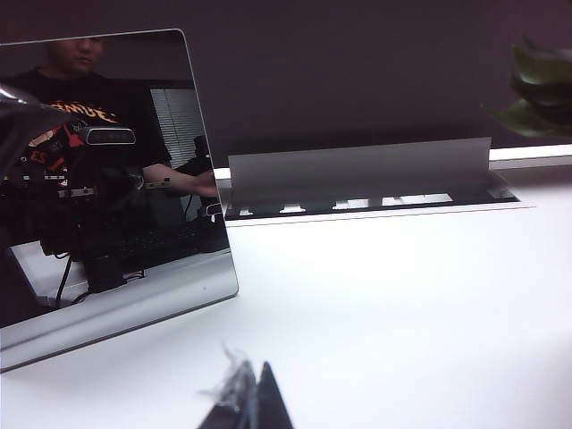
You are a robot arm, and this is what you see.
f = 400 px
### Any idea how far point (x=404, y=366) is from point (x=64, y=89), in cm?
They're about 32.0 cm apart.

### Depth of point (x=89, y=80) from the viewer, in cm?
Close to 29.9 cm.

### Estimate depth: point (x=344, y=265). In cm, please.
It's about 42.2 cm away.

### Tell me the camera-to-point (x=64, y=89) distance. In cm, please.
It's about 29.5 cm away.

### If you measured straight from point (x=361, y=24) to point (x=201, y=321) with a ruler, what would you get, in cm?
It comes to 42.3 cm.

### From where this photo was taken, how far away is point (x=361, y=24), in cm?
Approximately 53.6 cm.

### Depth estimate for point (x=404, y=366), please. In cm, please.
30.1 cm or so.

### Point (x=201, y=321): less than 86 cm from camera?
Yes

